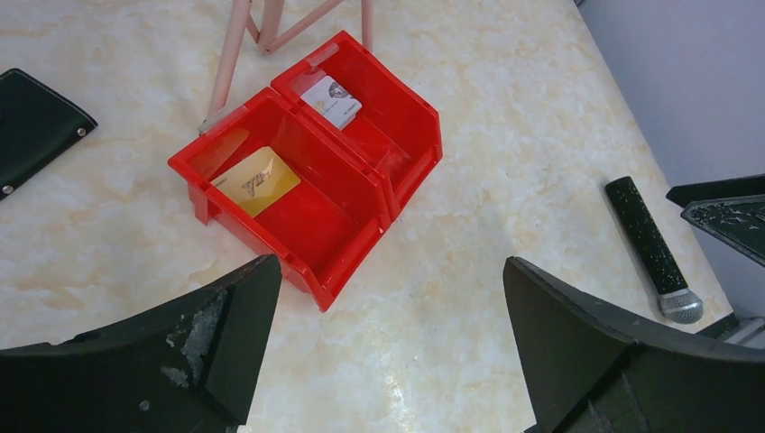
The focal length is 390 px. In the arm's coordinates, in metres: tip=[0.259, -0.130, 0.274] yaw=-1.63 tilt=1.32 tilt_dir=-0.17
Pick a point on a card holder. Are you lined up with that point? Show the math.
Card holder: pixel (46, 124)
Spot straight below the gripper: (286, 343)
Offset right in the picture ≈ -0.230 m
Offset up in the picture ≈ 0.171 m
Picture right, in the arm's axes = (cos(yaw), sin(yaw)) = (cos(-1.63), sin(-1.63)) = (-0.059, -0.998)
Picture up, in the arm's axes = (-sin(yaw), cos(yaw)) = (0.998, -0.059)
Move = offset right × picture right + offset up × picture up = -0.230 × (-0.059, -0.998) + 0.171 × (0.998, -0.059) = (0.184, 0.219) m
Goal = tip + move = (0.259, -0.130) + (0.184, 0.219) = (0.443, 0.089) m
Distance to move = √(0.184² + 0.219²) = 0.286 m
Lined up (within 0.02 m)? 0.286 ≥ 0.02, so no
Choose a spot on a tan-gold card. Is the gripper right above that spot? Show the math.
Tan-gold card: pixel (259, 179)
Spot straight below the gripper: (286, 343)
Offset right in the picture ≈ -0.047 m
Offset up in the picture ≈ 0.160 m
Picture right, in the arm's axes = (cos(yaw), sin(yaw)) = (cos(-1.63), sin(-1.63)) = (-0.059, -0.998)
Picture up, in the arm's axes = (-sin(yaw), cos(yaw)) = (0.998, -0.059)
Move = offset right × picture right + offset up × picture up = -0.047 × (-0.059, -0.998) + 0.160 × (0.998, -0.059) = (0.162, 0.037) m
Goal = tip + move = (0.259, -0.130) + (0.162, 0.037) = (0.421, -0.093) m
Distance to move = √(0.162² + 0.037²) = 0.166 m
Lined up (within 0.02 m)? 0.166 ≥ 0.02, so no
